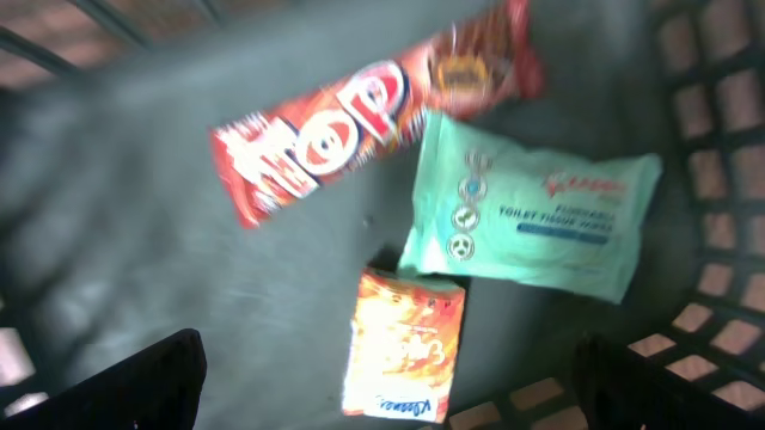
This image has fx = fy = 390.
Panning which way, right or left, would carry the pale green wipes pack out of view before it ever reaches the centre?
left
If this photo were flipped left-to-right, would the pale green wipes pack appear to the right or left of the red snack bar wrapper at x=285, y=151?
left
